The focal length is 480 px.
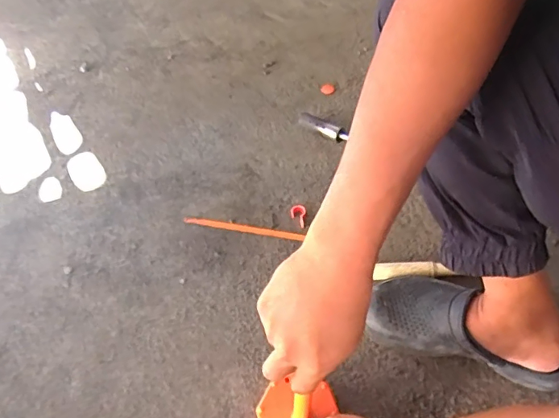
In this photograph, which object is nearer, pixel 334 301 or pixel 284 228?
pixel 334 301

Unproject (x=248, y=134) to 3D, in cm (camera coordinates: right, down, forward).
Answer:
(-6.2, -15.2, 98.7)

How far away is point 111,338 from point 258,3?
93.9 centimetres

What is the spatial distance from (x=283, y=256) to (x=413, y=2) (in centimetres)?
54.4

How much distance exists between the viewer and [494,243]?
51.7 cm

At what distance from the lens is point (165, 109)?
1.053 m

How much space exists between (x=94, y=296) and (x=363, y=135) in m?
0.594

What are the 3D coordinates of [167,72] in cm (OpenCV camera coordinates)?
(-26.1, -32.1, 114.5)

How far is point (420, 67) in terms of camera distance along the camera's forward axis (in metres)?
0.320

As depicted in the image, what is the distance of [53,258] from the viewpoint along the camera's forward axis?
82.7 centimetres

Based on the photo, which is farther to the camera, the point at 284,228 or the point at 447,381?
the point at 284,228

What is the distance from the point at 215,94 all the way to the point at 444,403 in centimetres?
77.3

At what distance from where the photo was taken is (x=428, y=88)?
0.323m

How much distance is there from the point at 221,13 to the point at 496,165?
3.374ft

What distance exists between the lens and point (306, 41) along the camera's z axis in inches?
45.99

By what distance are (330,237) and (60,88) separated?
3.198 feet

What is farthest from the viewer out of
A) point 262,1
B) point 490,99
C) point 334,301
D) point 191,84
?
point 262,1

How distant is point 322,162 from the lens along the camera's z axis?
3.032ft

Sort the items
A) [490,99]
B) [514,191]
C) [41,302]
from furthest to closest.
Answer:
[41,302]
[514,191]
[490,99]

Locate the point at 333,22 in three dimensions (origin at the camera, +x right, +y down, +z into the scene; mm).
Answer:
(139, -475, 1218)

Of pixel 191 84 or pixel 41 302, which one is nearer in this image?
pixel 41 302

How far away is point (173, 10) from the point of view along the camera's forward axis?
133.0 cm

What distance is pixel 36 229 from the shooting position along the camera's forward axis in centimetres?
87.2
